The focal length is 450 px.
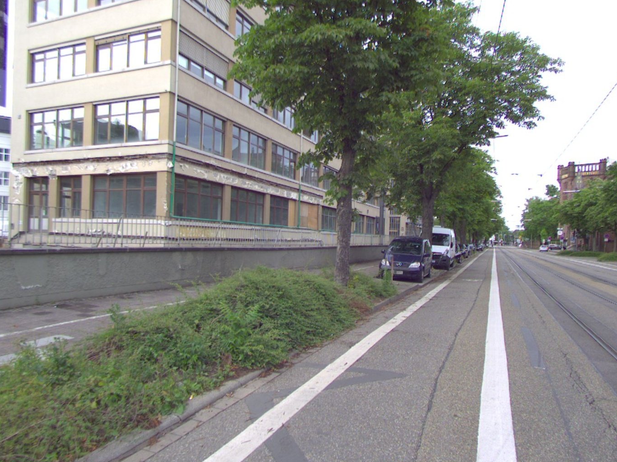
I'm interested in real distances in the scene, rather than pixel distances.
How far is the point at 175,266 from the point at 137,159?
16.0 m

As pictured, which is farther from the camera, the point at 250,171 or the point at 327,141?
the point at 250,171

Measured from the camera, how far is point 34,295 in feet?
25.3

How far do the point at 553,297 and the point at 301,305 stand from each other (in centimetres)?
917

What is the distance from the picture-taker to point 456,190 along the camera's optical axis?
33164 mm

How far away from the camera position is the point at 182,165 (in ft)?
83.4

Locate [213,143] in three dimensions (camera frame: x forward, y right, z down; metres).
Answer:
(33.85, -7.16, -6.36)

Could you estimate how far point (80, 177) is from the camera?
2689 centimetres

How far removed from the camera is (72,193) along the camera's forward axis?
2744cm

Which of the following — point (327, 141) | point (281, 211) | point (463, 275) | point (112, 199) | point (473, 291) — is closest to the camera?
point (327, 141)

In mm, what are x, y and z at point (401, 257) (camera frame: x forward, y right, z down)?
(17928, 3664, 989)

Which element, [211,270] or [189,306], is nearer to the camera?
[189,306]

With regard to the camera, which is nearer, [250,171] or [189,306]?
[189,306]

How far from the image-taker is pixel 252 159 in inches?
1415

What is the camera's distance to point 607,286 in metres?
16.9

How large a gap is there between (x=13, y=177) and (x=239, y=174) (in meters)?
14.8

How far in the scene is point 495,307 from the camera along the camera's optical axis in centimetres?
1061

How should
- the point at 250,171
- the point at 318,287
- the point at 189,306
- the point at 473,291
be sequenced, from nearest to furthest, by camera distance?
the point at 189,306 → the point at 318,287 → the point at 473,291 → the point at 250,171

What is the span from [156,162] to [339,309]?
1925 centimetres

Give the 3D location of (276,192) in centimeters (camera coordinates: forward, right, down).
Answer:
(3662, -260, -301)

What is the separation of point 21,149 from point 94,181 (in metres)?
6.39

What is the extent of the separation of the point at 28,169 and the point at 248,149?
569 inches

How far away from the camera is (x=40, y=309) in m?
7.46
